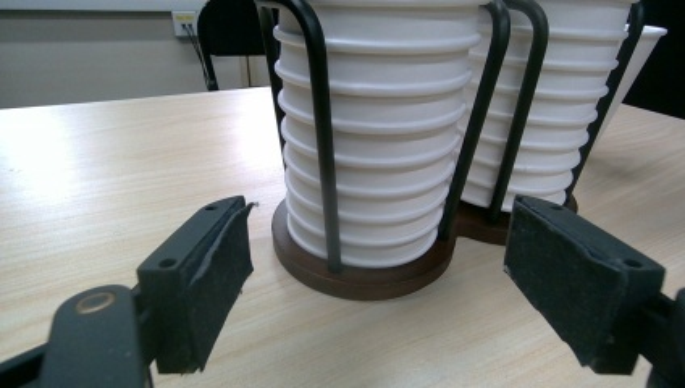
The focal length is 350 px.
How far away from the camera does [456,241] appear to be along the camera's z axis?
8.37 inches

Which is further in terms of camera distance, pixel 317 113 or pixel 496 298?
pixel 496 298

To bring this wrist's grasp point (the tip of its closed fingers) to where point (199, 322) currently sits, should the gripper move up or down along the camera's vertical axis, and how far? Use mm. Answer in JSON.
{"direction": "down", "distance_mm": 18}

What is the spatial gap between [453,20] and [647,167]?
0.301 m

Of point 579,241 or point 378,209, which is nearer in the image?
point 579,241

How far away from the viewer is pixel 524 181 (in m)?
0.197

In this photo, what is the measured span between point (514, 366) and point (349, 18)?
150 millimetres

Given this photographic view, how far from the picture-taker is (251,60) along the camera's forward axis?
4.812 feet

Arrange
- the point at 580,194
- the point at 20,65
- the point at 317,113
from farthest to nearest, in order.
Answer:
the point at 20,65
the point at 580,194
the point at 317,113

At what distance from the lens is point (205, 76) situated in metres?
1.050

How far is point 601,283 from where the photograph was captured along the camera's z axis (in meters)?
0.066

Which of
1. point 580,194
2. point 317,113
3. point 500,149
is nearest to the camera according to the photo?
point 317,113

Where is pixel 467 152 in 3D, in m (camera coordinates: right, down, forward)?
(0.060, -0.020, 0.170)

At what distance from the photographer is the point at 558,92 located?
172 millimetres

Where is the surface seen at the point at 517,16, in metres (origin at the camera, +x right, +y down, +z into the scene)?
(0.082, -0.083, 0.163)

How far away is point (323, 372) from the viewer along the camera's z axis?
0.140 metres

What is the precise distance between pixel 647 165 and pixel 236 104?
428 mm

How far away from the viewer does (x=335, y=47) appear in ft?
0.396

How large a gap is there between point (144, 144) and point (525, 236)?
0.329 m

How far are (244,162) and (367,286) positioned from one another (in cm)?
17.5

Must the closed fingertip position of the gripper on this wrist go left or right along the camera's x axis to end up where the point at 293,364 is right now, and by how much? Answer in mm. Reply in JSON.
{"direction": "left", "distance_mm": 30}

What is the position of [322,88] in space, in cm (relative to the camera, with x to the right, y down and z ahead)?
(-0.7, -3.8, 12.6)

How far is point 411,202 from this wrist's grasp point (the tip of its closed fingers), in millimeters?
51

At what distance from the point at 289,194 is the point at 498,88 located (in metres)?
0.121

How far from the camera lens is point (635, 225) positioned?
23.3 cm

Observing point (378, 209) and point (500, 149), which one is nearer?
point (378, 209)

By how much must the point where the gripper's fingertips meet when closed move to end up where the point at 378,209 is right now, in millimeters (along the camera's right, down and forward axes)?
(6, -1, 43)
